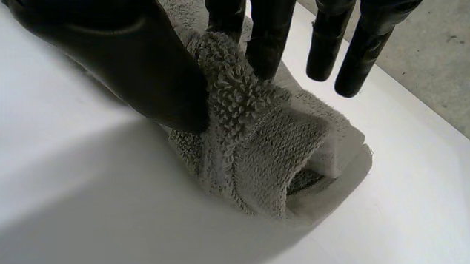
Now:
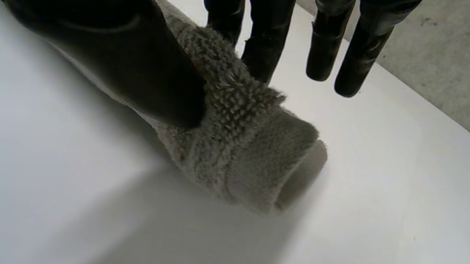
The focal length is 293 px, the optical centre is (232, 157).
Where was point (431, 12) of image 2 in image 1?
[458, 30]
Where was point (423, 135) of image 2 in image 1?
[453, 163]
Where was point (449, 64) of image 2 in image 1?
out of view
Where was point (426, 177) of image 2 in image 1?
[467, 214]
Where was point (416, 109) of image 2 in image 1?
[441, 132]
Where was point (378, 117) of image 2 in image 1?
[408, 142]
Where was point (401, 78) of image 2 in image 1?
[420, 97]
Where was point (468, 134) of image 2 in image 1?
out of view
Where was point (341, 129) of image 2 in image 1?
[375, 156]
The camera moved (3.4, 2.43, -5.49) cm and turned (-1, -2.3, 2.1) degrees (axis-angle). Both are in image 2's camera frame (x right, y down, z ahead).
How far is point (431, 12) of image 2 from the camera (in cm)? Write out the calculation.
In image 1: (458, 30)
Lens distortion: small
With the camera's turn undone = (458, 30) rotated by (1, 2.3, -2.1) degrees = (474, 11)
Disparity in x = 474 - 431 = 43 px
Pixels from centre = 474 - 232 = 242 px
Depth = (focal length * move right - pixels from centre * move ahead) / disparity = (293 * 3.4 - 242 * (-5.49)) / 43 = (996.2 - (-1328.58)) / 43 = 2324.78 / 43 = 54.1 cm
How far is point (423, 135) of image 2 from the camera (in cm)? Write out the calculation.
In image 1: (453, 163)
Lens distortion: small
With the camera's turn undone = (453, 163) rotated by (1, 2.3, -2.1) degrees = (472, 149)
Disparity in x = 472 - 423 = 49 px
Pixels from centre = 472 - 232 = 240 px
Depth = (focal length * move right - pixels from centre * move ahead) / disparity = (293 * 3.4 - 240 * (-5.49)) / 49 = (996.2 - (-1317.6)) / 49 = 2313.8 / 49 = 47.2 cm
